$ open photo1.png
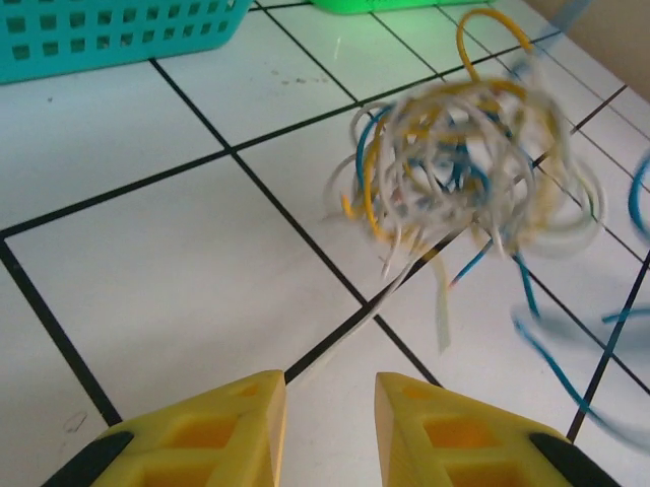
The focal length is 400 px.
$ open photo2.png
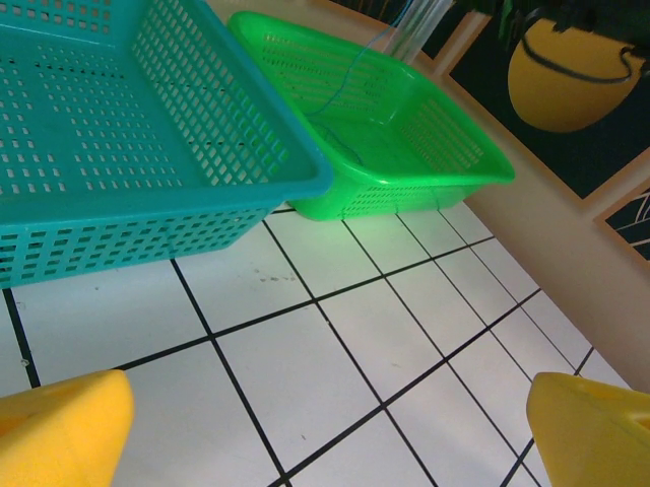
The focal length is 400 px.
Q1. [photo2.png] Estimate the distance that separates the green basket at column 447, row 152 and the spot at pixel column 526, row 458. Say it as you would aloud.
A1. Four hundred twenty-four millimetres

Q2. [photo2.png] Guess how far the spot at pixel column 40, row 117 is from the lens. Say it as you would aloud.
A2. Three hundred eighteen millimetres

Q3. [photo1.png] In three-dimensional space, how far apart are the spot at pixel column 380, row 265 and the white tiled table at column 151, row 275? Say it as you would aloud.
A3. One hundred millimetres

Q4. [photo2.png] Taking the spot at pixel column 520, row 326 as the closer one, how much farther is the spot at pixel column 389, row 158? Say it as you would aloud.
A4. One hundred nine millimetres

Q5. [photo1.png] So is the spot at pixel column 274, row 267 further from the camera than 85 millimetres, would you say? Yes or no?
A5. Yes

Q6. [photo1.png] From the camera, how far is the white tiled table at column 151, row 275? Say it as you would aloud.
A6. One hundred forty-nine millimetres

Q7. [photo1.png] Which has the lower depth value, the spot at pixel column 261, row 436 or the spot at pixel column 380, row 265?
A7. The spot at pixel column 261, row 436

